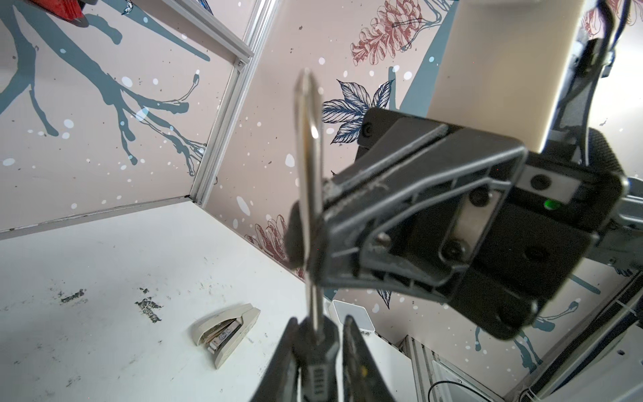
depth order the black handle at (318, 361) vs the silver-grey stapler at (226, 330) - farther ... the silver-grey stapler
point (125, 180) camera distance ... 50.5 centimetres
closest between point (440, 235) and point (197, 35) ... point (440, 235)
point (89, 47) camera range ... 35.4 centimetres
